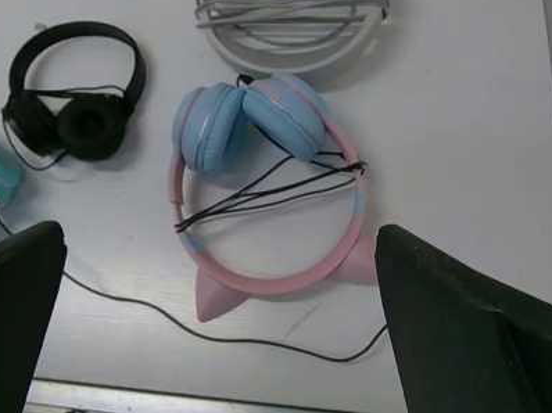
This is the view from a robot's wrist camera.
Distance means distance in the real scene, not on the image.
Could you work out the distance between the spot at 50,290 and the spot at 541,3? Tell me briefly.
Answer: Around 22.3 inches, point to point.
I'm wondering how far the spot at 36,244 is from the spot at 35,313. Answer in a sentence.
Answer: It comes to 0.7 inches.
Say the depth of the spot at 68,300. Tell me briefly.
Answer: Maybe 20.3 inches.
